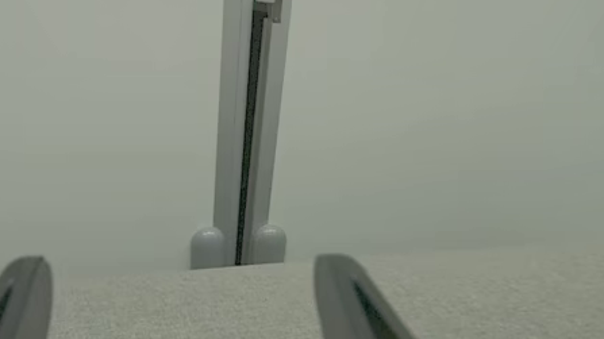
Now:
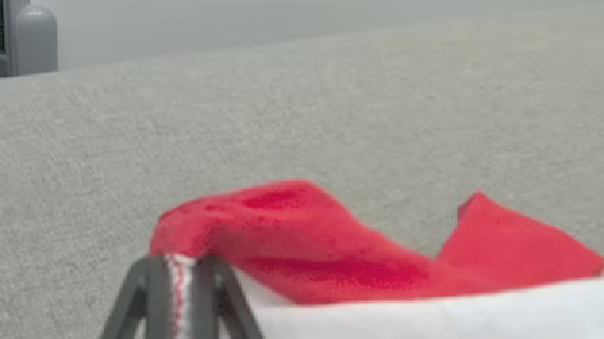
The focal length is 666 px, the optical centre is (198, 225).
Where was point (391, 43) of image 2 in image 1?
[584, 248]
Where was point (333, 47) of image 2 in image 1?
[535, 249]
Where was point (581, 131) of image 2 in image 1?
out of view
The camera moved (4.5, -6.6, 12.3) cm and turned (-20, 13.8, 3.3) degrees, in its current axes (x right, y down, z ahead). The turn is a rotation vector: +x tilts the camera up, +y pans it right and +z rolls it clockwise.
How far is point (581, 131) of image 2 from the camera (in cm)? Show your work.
In image 1: out of view, so can't triangulate
Depth by eye ≈ 32.7 cm
